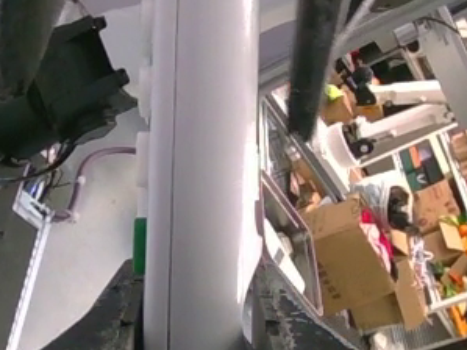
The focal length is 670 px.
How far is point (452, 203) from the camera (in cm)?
446.7
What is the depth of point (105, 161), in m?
0.754
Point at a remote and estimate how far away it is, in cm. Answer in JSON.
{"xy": [196, 122], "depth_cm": 10.4}
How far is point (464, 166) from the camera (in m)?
4.613
